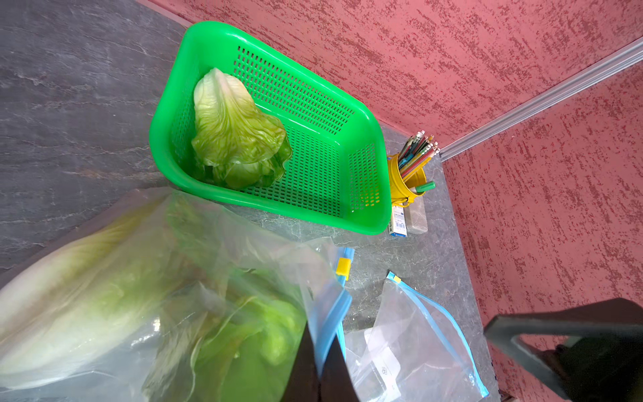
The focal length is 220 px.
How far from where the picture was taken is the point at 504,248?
69.0cm

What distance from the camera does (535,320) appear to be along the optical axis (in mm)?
123

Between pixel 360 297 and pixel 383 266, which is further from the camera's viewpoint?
pixel 383 266

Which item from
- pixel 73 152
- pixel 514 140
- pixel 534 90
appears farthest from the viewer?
pixel 514 140

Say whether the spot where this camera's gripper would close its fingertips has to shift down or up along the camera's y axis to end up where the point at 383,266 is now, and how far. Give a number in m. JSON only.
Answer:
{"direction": "down", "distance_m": 0.089}

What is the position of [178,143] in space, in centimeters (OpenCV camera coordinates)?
(-18.1, -6.7, 29.1)

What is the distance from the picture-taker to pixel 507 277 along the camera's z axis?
2.205 ft

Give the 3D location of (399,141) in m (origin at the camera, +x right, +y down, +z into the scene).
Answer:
(0.252, -0.170, 0.710)

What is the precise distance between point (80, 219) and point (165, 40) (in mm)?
303

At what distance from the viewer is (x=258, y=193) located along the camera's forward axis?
1.256ft

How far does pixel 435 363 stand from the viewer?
0.50m

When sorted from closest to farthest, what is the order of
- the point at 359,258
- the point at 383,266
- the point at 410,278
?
the point at 359,258
the point at 383,266
the point at 410,278

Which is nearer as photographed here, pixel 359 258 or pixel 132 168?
pixel 132 168

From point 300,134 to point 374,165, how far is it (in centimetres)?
16.7

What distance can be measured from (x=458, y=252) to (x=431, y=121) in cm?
39.4

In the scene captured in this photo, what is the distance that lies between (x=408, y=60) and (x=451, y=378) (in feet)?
2.26

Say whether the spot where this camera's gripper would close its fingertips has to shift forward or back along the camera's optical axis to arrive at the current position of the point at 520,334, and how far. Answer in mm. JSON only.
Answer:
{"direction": "forward", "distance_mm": 31}

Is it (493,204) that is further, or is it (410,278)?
(493,204)

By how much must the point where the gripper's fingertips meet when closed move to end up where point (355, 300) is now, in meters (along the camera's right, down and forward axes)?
(0.069, 0.131, 0.339)

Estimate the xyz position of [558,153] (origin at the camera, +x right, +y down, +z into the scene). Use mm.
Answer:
(661, -118, 622)

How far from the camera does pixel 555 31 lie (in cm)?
48.7

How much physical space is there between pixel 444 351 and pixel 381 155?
44.9 cm

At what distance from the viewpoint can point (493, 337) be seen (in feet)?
0.43

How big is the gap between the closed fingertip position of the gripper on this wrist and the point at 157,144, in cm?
24.6

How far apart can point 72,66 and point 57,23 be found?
64 mm

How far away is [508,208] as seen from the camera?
697mm

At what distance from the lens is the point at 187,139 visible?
1.050ft
